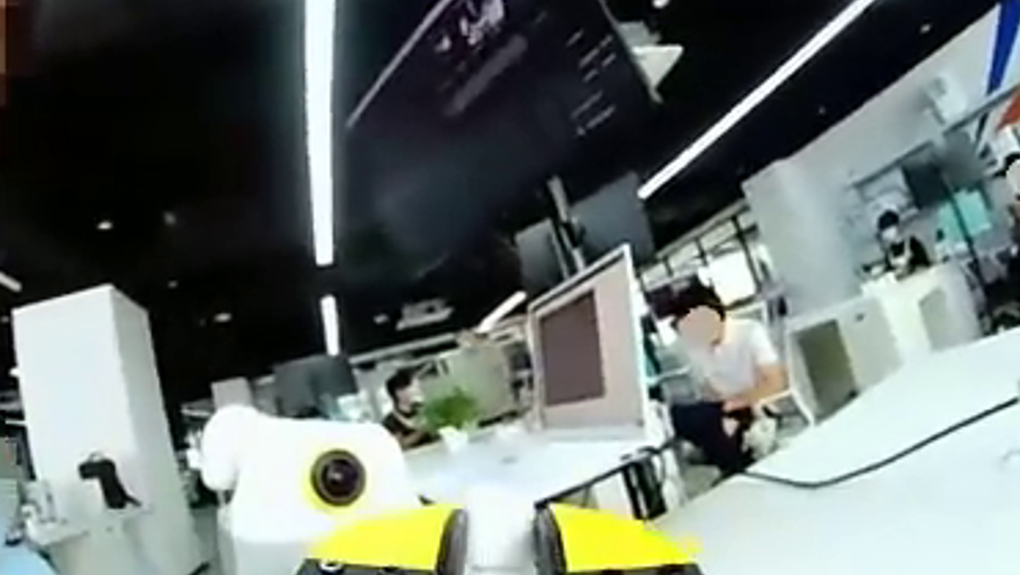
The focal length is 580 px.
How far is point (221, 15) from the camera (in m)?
2.555
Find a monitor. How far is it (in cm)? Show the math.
Position in the image: (586, 353)
Edge pixels: (583, 270), (591, 426)
Size in pixels = sqrt((591 - 583)^2 + (426 - 270)^2) = 156 px
True size ≈ 22.9 cm
Distance = focal length * true size / size in pixels = 580 * 22.9 / 156 = 85.1 cm
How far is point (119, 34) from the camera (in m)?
2.395
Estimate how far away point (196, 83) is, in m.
2.913
